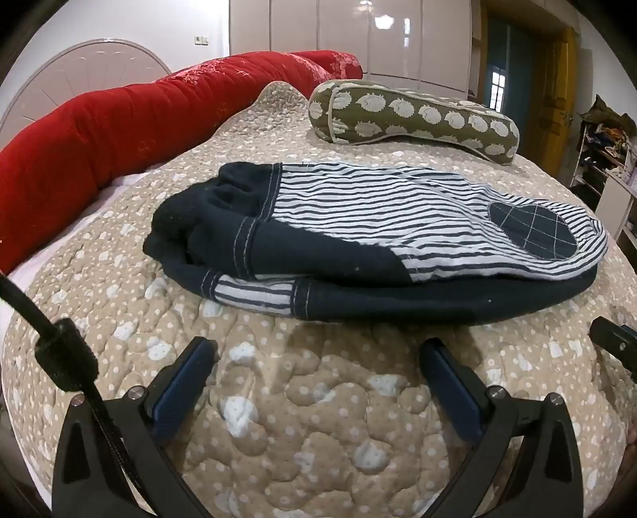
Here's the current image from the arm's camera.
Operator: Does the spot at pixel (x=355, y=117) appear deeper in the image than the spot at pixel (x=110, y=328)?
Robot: yes
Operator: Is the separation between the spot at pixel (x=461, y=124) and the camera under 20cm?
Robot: no
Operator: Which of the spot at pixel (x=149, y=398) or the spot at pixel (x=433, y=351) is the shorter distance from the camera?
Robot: the spot at pixel (x=149, y=398)
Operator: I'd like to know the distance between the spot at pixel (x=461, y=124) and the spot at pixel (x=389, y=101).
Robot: approx. 13.4cm
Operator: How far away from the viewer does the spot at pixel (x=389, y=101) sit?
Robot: approx. 29.9cm
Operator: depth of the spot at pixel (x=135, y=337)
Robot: approx. 10.0cm
